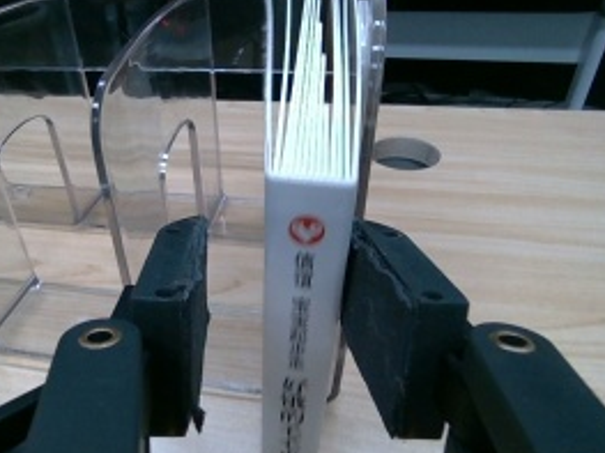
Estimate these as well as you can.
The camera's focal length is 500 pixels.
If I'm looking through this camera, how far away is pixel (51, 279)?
255mm
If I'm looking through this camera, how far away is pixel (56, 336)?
223mm
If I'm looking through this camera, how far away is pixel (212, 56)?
259mm
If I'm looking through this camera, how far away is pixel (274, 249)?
85mm
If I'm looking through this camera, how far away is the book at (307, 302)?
91mm
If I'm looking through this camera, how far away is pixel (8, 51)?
213mm
